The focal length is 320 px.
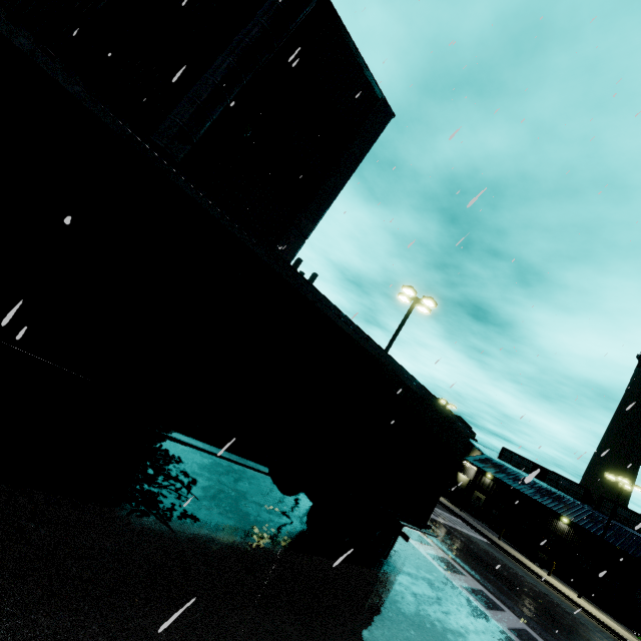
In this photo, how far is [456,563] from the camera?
12.5m

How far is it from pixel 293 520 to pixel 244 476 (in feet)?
5.08

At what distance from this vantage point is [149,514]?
443 cm

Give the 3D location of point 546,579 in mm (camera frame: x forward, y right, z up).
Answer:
(23094, 16274, -18655)

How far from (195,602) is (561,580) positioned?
1737 inches

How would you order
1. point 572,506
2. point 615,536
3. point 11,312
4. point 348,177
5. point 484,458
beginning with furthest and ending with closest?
1. point 484,458
2. point 572,506
3. point 615,536
4. point 348,177
5. point 11,312

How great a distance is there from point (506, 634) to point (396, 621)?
543cm

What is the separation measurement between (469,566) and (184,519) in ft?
45.9

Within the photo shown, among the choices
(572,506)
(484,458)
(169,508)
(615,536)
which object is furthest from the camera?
(484,458)

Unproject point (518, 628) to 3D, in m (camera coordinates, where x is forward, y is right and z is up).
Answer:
(9.64, 5.95, -9.26)

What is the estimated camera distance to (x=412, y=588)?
7.58 metres

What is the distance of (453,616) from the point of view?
7.51 m

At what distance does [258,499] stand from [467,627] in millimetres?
5722

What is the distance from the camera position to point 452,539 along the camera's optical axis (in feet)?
55.5

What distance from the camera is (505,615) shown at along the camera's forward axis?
1006 centimetres

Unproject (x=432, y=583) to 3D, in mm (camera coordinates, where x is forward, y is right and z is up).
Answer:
(8734, 3043, -7165)

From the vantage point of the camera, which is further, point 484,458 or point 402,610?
point 484,458

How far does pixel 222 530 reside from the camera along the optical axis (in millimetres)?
5125

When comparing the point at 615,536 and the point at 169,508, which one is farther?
the point at 615,536

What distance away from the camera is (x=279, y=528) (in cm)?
636

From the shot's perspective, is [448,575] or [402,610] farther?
[448,575]

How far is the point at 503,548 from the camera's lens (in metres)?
25.5

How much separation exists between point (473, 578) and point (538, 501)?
32914 millimetres
